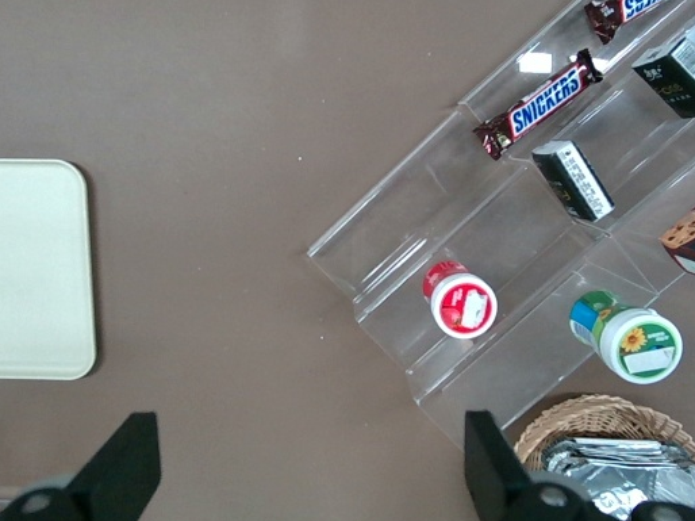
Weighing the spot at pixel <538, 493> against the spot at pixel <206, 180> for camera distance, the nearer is the spot at pixel <538, 493>.
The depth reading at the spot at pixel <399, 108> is 23 inches.
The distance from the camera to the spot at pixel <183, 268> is 24 inches.
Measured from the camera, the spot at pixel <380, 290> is 24 inches away.
